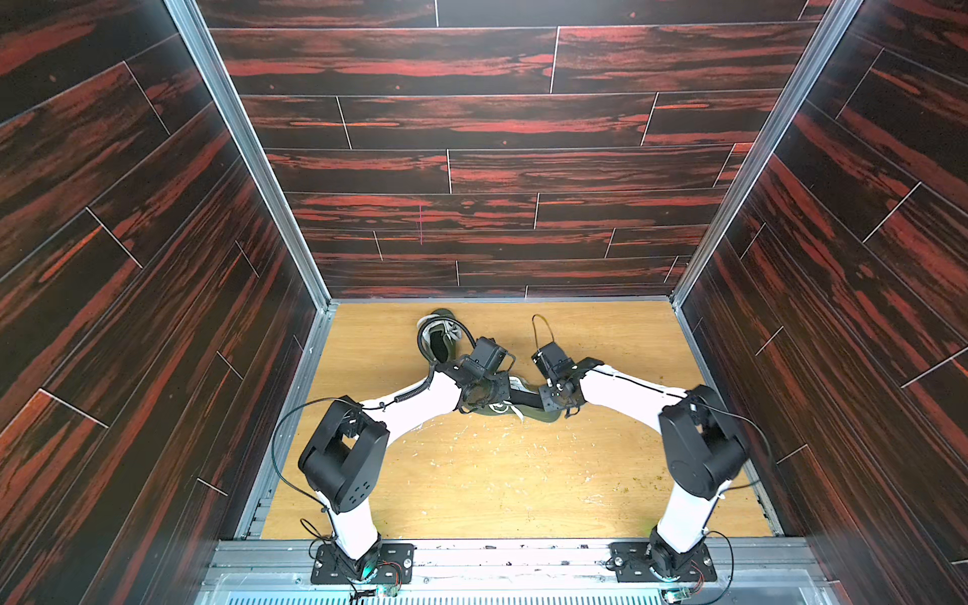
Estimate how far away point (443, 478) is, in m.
0.868
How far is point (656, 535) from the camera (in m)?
0.663
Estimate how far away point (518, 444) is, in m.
0.914
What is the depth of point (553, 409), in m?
0.849
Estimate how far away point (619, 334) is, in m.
1.143
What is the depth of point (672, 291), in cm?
124.2
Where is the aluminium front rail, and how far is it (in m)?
(581, 563), 0.765 m
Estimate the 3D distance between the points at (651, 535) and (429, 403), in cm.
48.4
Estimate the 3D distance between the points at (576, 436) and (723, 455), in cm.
45.3
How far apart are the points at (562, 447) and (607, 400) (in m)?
0.334
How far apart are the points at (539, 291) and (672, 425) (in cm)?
80.6
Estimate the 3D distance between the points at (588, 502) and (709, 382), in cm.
54.9
